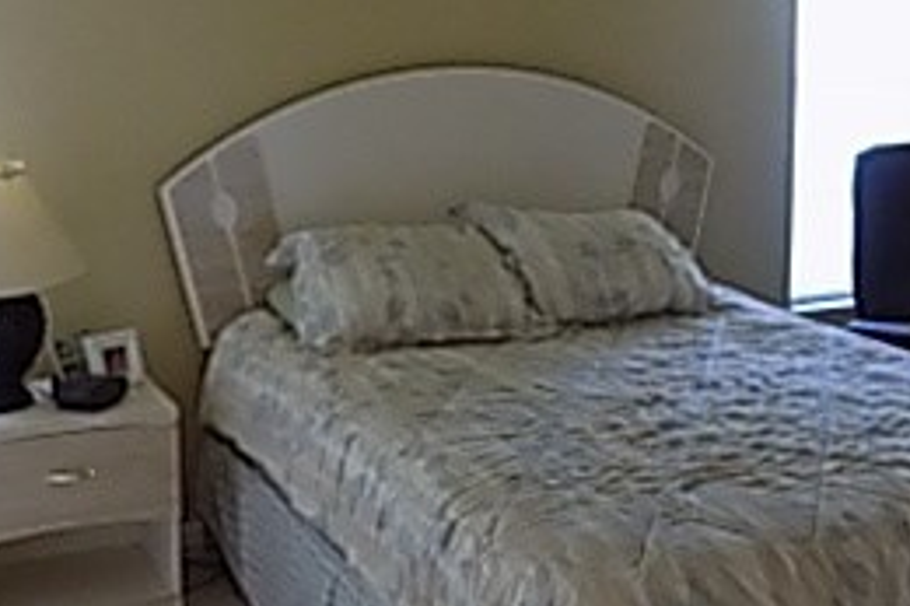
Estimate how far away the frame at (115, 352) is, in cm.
387.3
